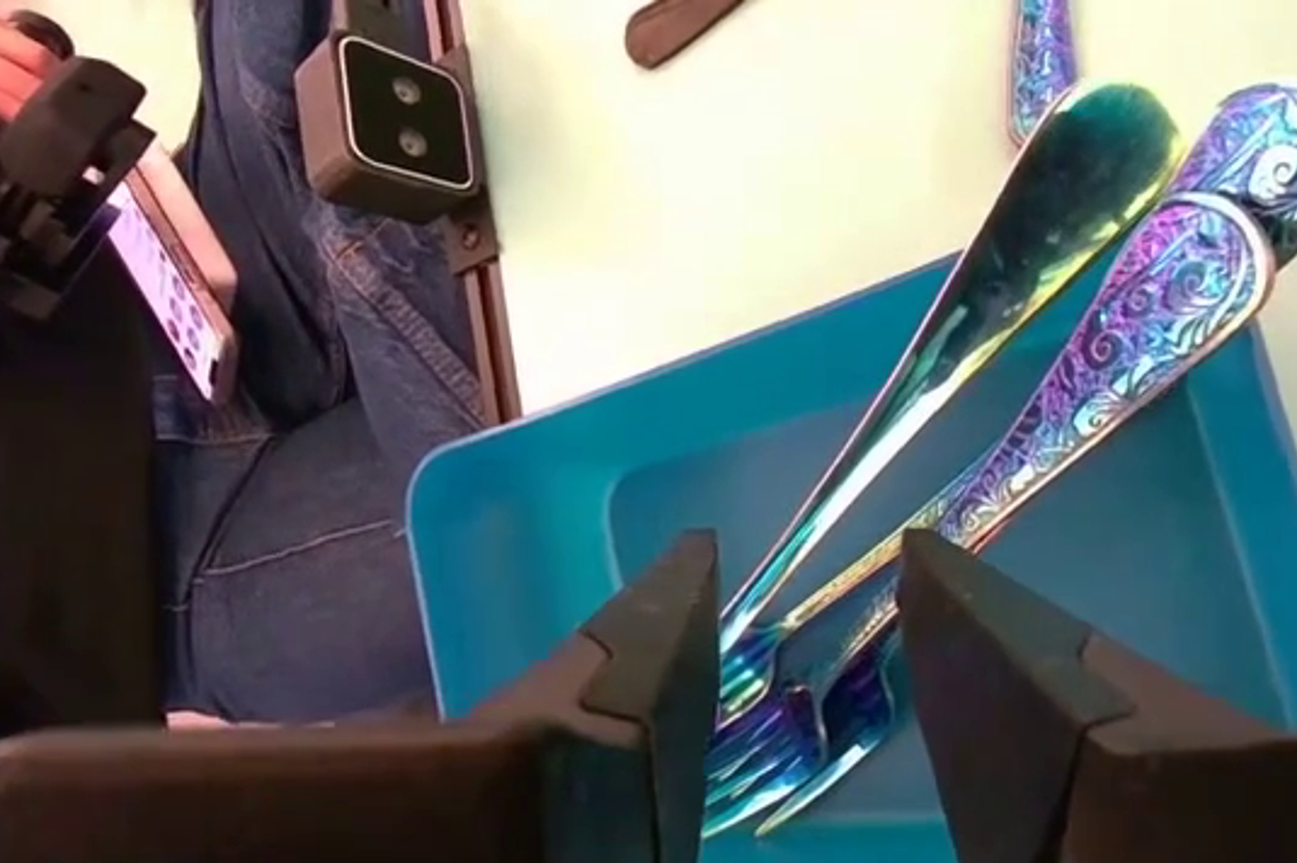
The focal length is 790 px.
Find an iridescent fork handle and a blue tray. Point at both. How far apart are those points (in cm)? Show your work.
Iridescent fork handle: pixel (1041, 37), depth ≈ 18.0 cm
Blue tray: pixel (1169, 544), depth ≈ 17.2 cm
Offset in the image plane ≈ 11.9 cm
Depth offset = 18.0 - 17.2 = 0.8 cm
Distance = sqrt(offset in the image plane^2 + depth offset^2) = sqrt(11.9^2 + 0.8^2) = 11.9 cm
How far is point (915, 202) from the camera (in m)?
0.201
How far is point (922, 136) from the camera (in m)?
0.199
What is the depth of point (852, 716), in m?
0.197
